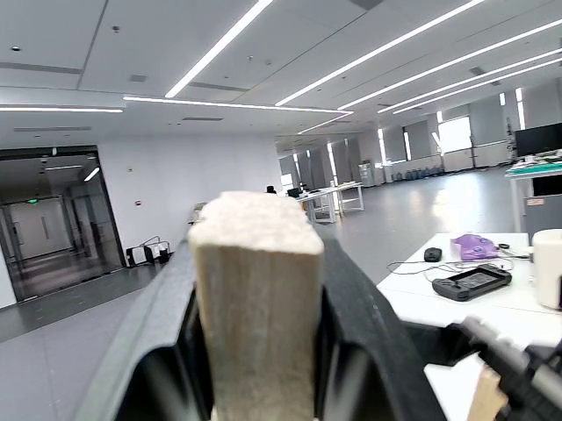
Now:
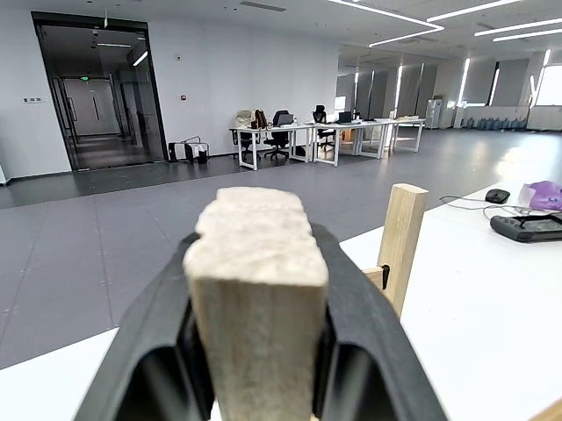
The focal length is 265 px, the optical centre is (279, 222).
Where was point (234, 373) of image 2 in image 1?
moved
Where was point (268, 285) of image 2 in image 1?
moved
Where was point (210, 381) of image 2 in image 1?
on the gripper
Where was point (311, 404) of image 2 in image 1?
on the gripper
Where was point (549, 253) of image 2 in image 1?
[488, 306]
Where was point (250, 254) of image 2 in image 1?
moved
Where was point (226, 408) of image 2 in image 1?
on the gripper
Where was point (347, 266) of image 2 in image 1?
on the gripper
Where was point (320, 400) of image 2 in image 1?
on the gripper
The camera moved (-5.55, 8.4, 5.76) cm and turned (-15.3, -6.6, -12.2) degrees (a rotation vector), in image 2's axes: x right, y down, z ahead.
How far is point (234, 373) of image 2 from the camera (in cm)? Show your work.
Same point in image 1: it moved, so can't triangulate
Estimated depth ≈ 6.2 cm
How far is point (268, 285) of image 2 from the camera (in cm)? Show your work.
Same point in image 1: it moved, so can't triangulate
Estimated depth ≈ 5.2 cm
